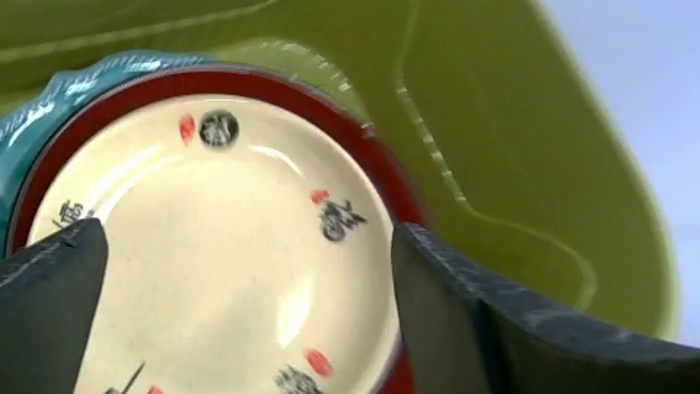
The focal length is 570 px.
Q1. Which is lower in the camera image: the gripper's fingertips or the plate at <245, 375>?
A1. the plate at <245, 375>

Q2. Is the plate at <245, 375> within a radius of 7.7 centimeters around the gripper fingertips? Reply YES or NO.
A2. NO

